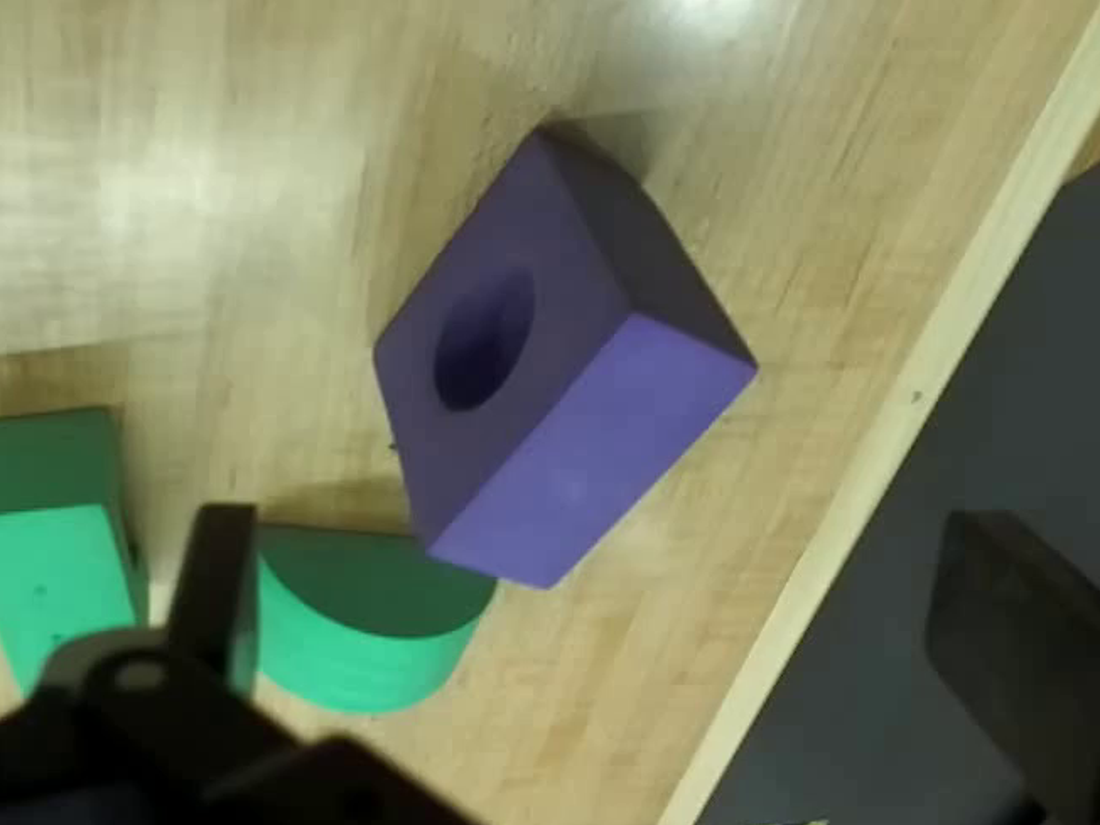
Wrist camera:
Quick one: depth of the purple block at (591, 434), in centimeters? The distance from the camera to the purple block at (591, 434) is 26.4 centimeters.
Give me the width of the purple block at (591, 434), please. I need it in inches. The real width of the purple block at (591, 434) is roughly 3.4 inches.
